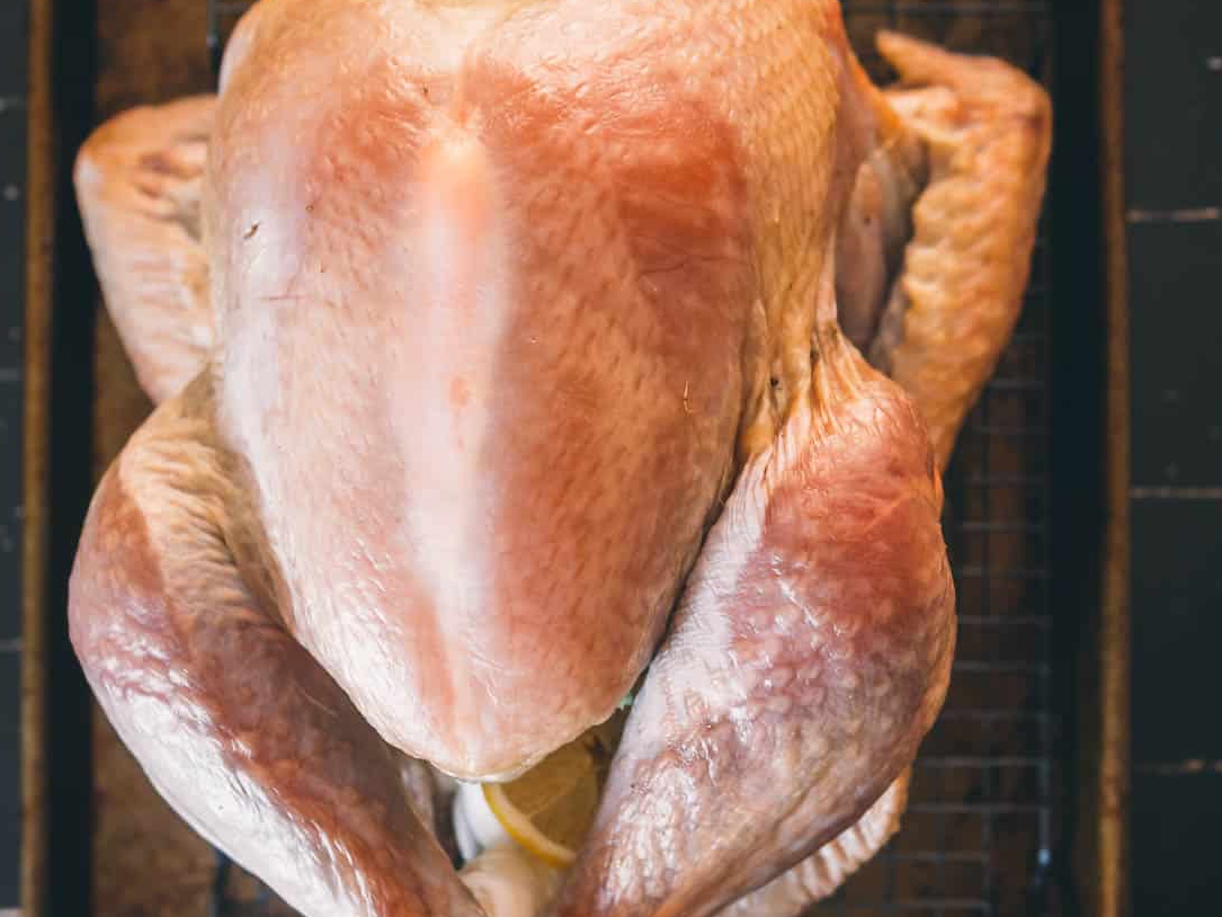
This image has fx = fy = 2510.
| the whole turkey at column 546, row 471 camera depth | 24.6 inches. |
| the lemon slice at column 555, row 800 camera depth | 28.0 inches. |
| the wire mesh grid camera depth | 32.6 inches. |
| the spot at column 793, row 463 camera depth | 25.7 inches. |
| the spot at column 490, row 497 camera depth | 24.6 inches. |
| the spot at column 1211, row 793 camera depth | 33.0 inches. |
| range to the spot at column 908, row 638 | 25.4 inches. |
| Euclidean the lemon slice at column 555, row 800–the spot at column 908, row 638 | 4.9 inches. |
